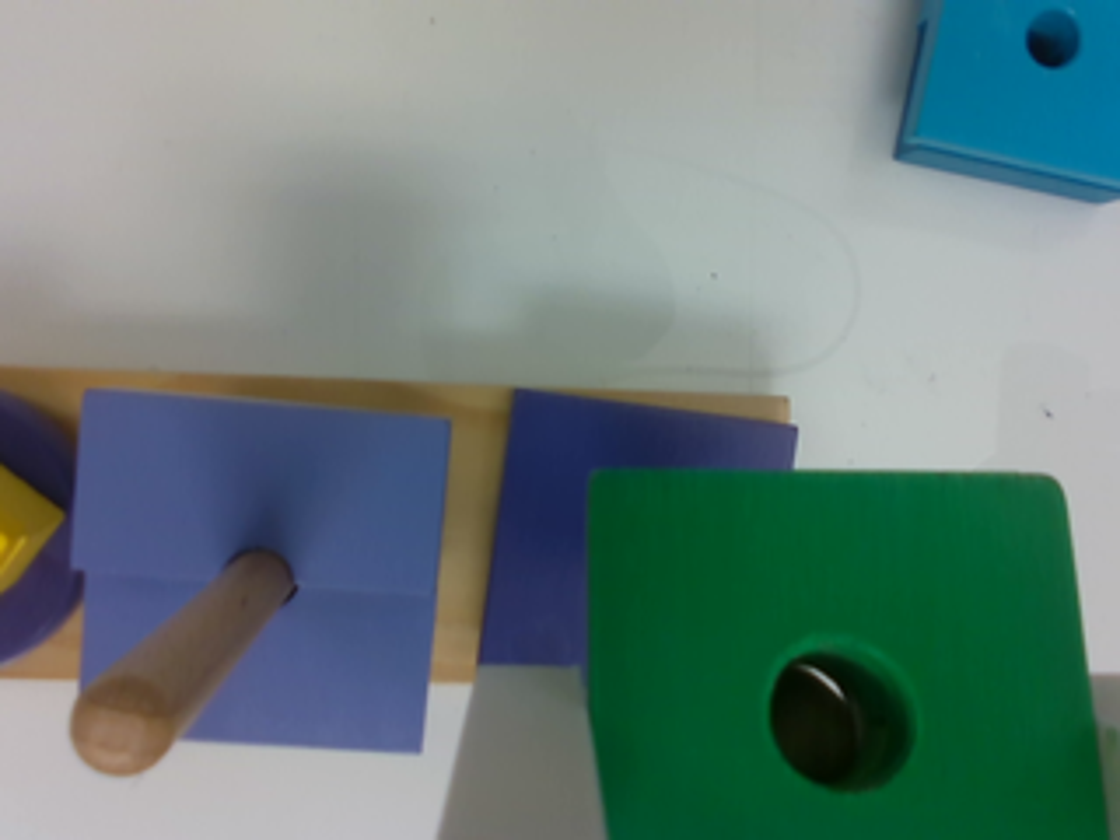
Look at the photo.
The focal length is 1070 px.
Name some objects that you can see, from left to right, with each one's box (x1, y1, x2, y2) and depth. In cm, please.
- purple round block: [0, 392, 84, 662]; 27.6 cm
- yellow block: [0, 466, 66, 592]; 26.1 cm
- wooden peg board: [0, 368, 791, 682]; 30.4 cm
- blue square block: [74, 392, 448, 752]; 23.0 cm
- blue square block: [480, 392, 798, 665]; 29.0 cm
- blue square block: [896, 0, 1120, 203]; 30.7 cm

